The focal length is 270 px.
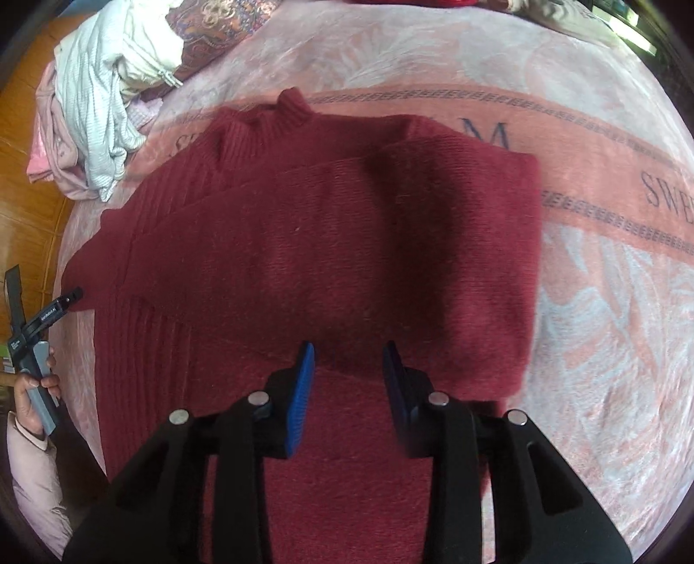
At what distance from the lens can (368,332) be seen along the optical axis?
0.526ft

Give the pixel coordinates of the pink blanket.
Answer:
(607, 303)

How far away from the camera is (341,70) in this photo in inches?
9.41

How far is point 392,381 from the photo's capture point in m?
0.096

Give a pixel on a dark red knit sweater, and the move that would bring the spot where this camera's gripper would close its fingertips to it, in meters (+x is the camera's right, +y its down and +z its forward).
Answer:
[312,242], offset (-0.026, -0.066, 0.054)

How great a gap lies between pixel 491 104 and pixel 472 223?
6.18 inches

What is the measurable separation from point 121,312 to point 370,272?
1.022 ft

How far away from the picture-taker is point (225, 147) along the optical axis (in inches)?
9.05

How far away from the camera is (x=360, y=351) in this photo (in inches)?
6.30

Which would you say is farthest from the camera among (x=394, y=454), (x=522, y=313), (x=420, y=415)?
(x=394, y=454)

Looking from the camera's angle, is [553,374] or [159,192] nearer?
[553,374]

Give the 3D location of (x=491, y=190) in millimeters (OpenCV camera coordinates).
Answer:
(84, -56, 135)

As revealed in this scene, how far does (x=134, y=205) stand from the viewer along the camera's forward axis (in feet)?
0.888

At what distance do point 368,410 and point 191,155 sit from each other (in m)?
0.324

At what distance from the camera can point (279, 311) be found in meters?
0.186

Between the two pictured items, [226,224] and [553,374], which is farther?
[226,224]

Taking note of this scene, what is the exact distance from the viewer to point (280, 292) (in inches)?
7.41

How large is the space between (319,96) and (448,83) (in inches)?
5.38

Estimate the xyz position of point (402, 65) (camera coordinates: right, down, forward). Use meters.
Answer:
(0.060, -0.245, 0.218)

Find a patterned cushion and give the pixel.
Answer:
(216, 26)
